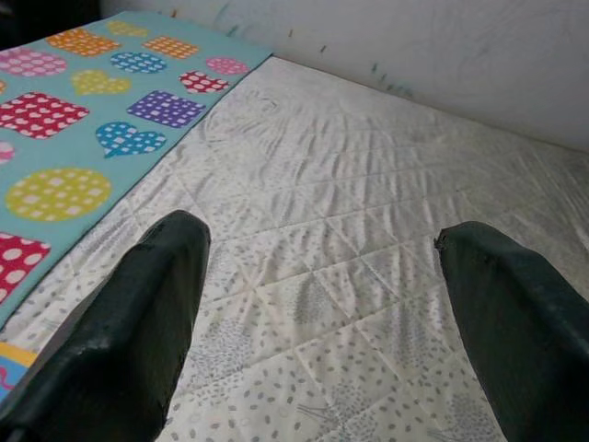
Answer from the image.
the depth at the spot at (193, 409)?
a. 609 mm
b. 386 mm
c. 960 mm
b
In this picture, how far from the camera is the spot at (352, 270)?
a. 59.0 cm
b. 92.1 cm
a
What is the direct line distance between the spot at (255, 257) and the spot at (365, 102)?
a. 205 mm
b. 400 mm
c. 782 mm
c
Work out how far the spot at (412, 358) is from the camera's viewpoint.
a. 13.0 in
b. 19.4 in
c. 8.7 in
b
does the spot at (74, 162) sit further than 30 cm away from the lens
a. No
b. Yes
b
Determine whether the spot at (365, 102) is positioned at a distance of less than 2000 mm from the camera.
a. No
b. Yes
b
